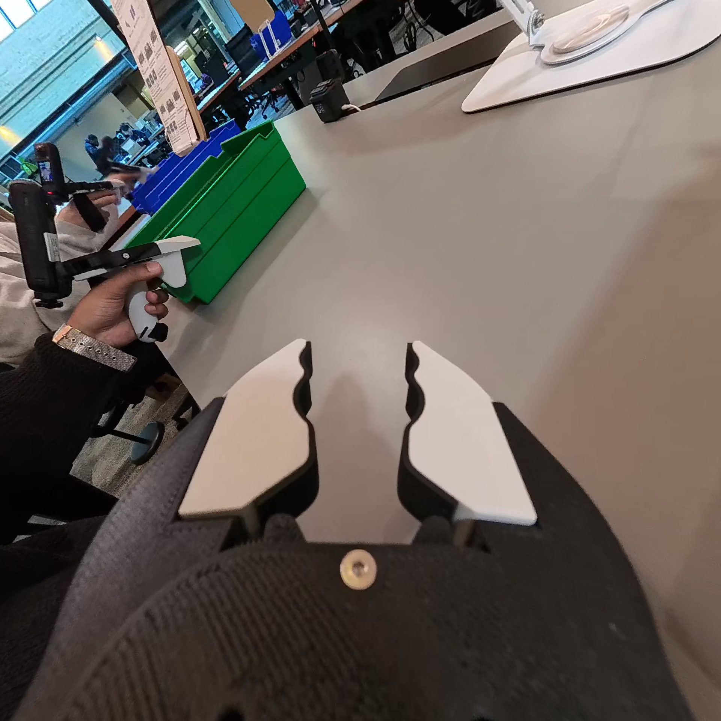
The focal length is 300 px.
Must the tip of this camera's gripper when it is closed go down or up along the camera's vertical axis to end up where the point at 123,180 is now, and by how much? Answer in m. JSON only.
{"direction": "up", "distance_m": 0.424}

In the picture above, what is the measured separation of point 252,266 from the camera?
46.7cm

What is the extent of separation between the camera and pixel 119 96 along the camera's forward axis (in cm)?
465.4

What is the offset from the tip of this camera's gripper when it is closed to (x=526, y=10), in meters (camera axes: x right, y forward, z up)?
(0.189, 0.198, 0.390)

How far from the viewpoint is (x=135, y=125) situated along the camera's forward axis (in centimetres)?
470.0

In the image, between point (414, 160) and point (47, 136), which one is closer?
point (414, 160)

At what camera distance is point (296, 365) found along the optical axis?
4.26 inches

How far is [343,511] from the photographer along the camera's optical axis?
0.193 meters

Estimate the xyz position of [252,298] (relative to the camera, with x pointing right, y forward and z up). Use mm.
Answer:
(-146, 411, 84)

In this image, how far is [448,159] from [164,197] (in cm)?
71.4

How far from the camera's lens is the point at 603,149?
0.236 m

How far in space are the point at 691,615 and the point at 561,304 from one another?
15.1cm

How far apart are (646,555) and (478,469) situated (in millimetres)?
110

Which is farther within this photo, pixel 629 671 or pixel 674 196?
pixel 674 196

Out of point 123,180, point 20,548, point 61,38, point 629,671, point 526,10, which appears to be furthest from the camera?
point 61,38

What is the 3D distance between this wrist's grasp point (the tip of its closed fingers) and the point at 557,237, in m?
0.178

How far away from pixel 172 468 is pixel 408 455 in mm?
56

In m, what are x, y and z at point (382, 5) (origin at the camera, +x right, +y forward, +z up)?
(0.115, 1.611, 1.891)

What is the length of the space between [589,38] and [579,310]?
0.329 meters

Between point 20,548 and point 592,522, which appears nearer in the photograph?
point 592,522

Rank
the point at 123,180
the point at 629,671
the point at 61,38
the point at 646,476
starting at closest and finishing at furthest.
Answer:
1. the point at 629,671
2. the point at 646,476
3. the point at 123,180
4. the point at 61,38

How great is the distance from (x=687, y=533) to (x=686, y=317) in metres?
0.103

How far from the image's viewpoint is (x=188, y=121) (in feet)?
3.192

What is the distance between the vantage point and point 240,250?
0.479 metres

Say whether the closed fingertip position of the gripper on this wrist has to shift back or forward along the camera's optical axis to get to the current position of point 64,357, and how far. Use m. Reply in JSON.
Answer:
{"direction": "forward", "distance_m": 0.217}

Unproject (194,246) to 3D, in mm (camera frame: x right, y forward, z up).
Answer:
(-234, 427, 161)

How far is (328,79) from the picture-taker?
63.3 centimetres
